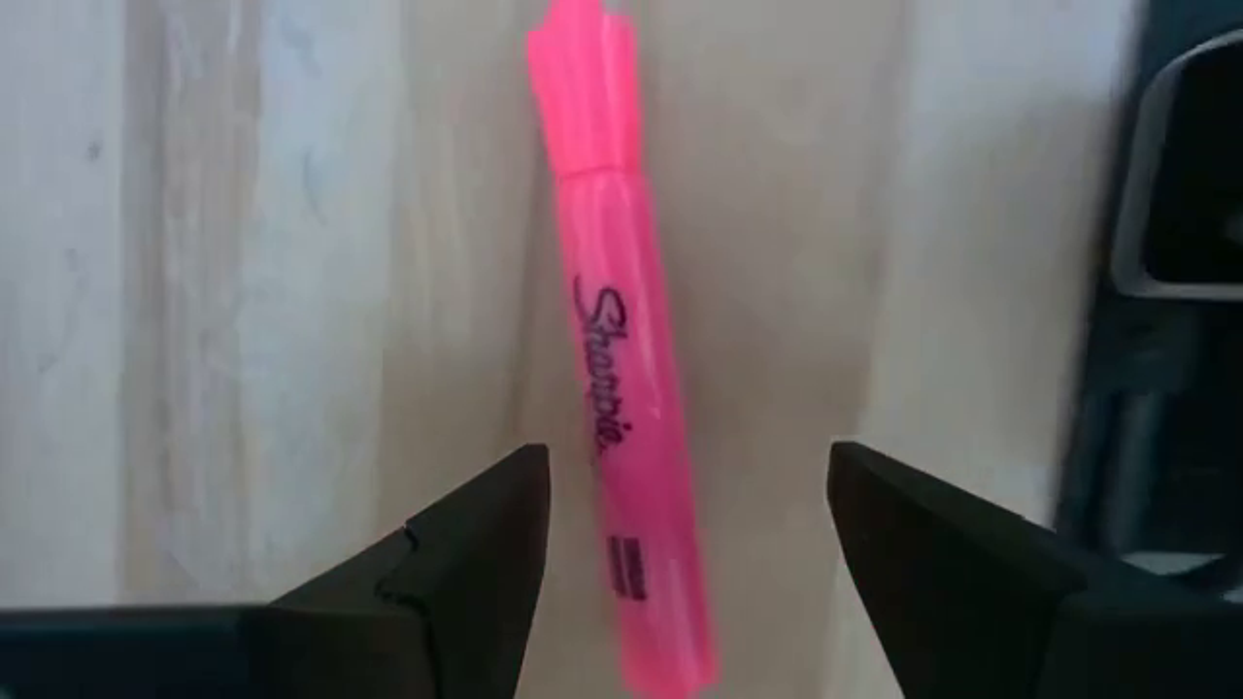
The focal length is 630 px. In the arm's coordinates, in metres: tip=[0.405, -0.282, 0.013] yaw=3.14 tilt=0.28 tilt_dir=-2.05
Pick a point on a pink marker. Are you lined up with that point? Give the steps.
Pink marker: at (620, 389)
Where the gripper would land: (685, 465)
Offset right in the picture ≈ -0.011 m
Offset up in the picture ≈ 0.015 m
Picture right, in the arm's axes = (cos(yaw), sin(yaw)) = (cos(3.14), sin(3.14)) = (-1.000, 0.002)
Picture up, in the arm's axes = (-sin(yaw), cos(yaw)) = (-0.002, -1.000)
Move = offset right × picture right + offset up × picture up = -0.011 × (-1.000, 0.002) + 0.015 × (-0.002, -1.000) = (0.011, -0.015) m
Target = tip + move = (0.405, -0.282) + (0.011, -0.015) = (0.416, -0.297) m
Distance to move = √(0.011² + (-0.015)²) = 0.019 m
Lined up (within 0.02 m)? 0.019 < 0.02, so yes
